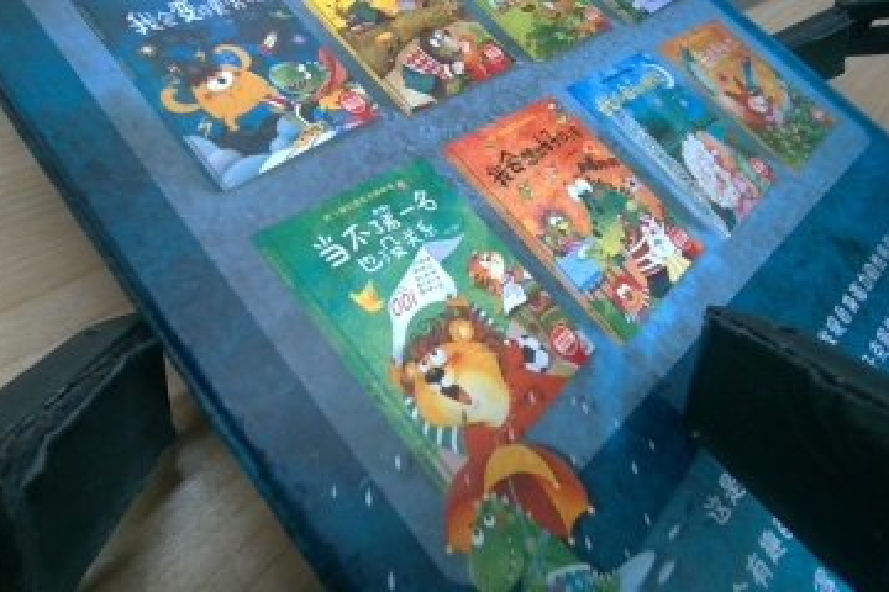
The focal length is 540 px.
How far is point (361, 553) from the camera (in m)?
0.070
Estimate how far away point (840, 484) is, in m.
0.062
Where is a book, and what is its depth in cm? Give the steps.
Position in the image: (759, 97)
Endpoints: (684, 32), (816, 145)
Size in pixels = sqrt((816 - 684)^2 + (145 - 32)^2) = 174 px
Actual size ≈ 5.0 cm
Distance from the camera = focal length * actual size / size in pixels = 540 * 5.0 / 174 = 15.5 cm
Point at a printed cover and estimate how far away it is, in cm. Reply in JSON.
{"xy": [253, 92], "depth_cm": 9.2}
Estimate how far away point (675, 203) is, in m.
0.123
